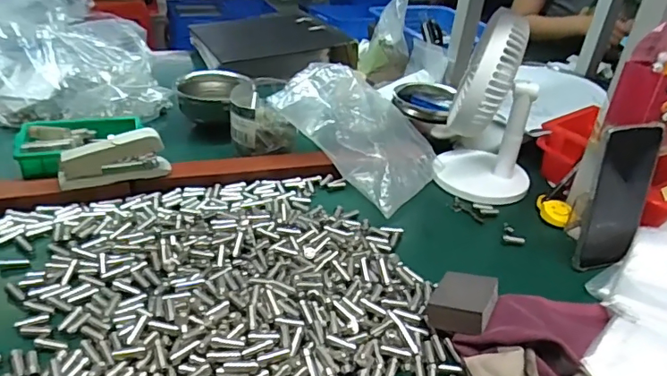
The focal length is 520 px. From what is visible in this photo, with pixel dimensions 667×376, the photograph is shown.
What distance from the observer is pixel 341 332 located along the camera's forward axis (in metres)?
0.453

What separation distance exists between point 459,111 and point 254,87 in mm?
324

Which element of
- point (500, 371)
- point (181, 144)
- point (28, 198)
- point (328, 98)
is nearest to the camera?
point (500, 371)

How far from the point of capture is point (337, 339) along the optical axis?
17.59 inches

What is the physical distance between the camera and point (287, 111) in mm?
704

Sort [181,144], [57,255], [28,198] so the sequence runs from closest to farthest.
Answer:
[57,255] < [28,198] < [181,144]

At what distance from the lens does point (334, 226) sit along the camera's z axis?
59.2 cm

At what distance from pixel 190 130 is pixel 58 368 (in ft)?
1.660

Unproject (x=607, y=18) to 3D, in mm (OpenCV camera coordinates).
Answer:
(490, -303, 922)

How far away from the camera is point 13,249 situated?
530 mm

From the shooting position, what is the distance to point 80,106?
30.29 inches

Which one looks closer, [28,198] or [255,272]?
[255,272]

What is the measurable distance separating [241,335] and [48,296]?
0.616ft

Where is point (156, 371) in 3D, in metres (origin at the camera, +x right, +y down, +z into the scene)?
(-0.142, 0.147, 0.412)

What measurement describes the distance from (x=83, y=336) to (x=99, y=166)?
232 millimetres

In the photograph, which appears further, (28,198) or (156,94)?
(156,94)

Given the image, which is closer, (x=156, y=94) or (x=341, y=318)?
(x=341, y=318)

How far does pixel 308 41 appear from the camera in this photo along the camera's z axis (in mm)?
1066

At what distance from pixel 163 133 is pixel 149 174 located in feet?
0.764

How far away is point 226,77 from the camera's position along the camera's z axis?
81.6cm

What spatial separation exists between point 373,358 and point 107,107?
22.70 inches

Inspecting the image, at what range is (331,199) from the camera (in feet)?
2.211

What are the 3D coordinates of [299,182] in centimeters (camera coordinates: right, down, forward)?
(-4.5, -0.8, 67.7)
